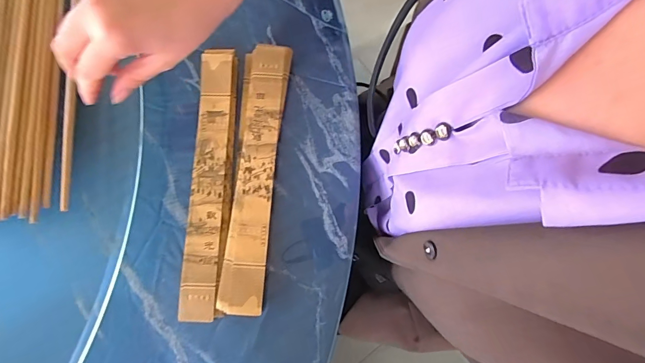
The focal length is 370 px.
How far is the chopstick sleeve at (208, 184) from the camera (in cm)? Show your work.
Opposite edges: (223, 48), (198, 322)
Actual span ≈ 27.2 cm
Span in the image = √((223 − 198)² + (322 − 48)²) = 275 px
Distance from the camera = focal length × actual span ÷ span in the image = 370 × 27.2 ÷ 275 = 36.6 cm
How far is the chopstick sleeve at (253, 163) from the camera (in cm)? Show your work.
Opposite edges: (270, 45), (237, 316)
Actual span ≈ 26.6 cm
Span in the image = √((270 − 237)² + (316 − 45)²) = 273 px
Distance from the camera = focal length × actual span ÷ span in the image = 370 × 26.6 ÷ 273 = 36.1 cm
